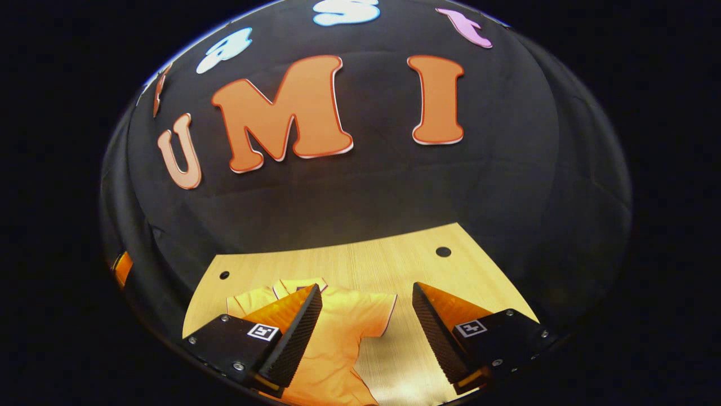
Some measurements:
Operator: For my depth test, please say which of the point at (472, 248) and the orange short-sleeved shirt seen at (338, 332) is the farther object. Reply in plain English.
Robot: Checking the point at (472, 248) against the orange short-sleeved shirt seen at (338, 332), the farther from the camera turns out to be the point at (472, 248).
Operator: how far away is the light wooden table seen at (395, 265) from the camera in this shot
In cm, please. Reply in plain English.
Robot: The depth of the light wooden table seen at (395, 265) is 53 centimeters.
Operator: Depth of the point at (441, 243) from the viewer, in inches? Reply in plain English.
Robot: Looking through the camera, the point at (441, 243) is about 23 inches away.
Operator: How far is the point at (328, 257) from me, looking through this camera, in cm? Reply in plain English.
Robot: Looking through the camera, the point at (328, 257) is about 61 centimeters away.
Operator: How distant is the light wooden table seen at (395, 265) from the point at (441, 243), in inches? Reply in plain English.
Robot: In the real scene, the point at (441, 243) and the light wooden table seen at (395, 265) are separated by 8 inches, point to point.
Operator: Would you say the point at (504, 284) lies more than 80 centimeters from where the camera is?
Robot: no
